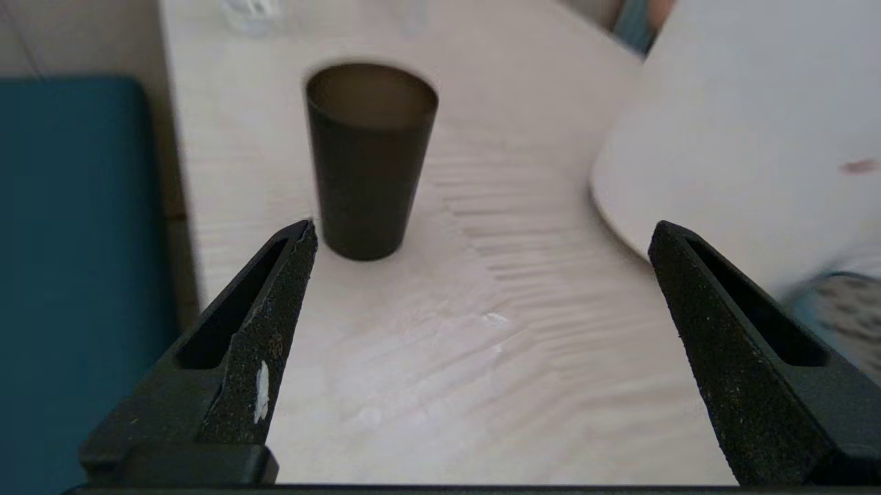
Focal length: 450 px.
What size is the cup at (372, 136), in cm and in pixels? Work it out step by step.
True size ≈ 12.7 cm
Edge pixels: (372, 63), (372, 260)
Size in pixels = 260 − 63 = 197 px
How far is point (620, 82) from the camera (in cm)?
62.4
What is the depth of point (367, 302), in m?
0.29
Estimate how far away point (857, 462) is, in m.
0.06
